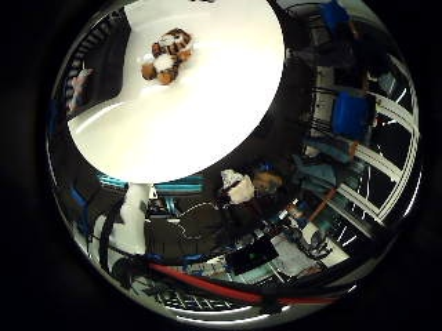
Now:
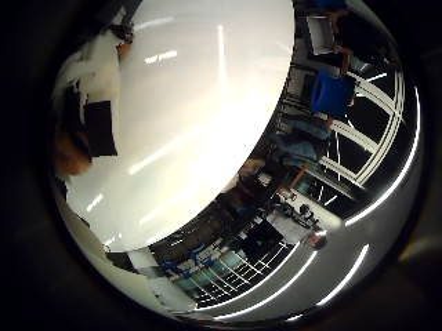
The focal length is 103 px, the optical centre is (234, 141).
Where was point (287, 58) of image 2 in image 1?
[277, 74]
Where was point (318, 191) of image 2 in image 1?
[340, 231]
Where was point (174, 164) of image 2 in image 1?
[198, 116]
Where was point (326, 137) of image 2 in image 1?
[347, 160]
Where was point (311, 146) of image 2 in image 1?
[331, 169]
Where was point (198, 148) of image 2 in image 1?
[211, 113]
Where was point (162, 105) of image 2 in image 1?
[200, 89]
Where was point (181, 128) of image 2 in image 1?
[205, 100]
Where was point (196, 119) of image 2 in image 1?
[212, 98]
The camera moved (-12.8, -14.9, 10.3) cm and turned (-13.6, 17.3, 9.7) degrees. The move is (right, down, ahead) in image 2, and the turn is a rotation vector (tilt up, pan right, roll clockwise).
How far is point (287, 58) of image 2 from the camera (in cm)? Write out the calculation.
In image 1: (277, 74)
Lens distortion: too large to triangulate
Estimated depth: about 21.2 cm
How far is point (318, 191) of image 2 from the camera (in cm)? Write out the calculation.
In image 1: (340, 231)
Lens distortion: too large to triangulate
Estimated depth: about 308.9 cm
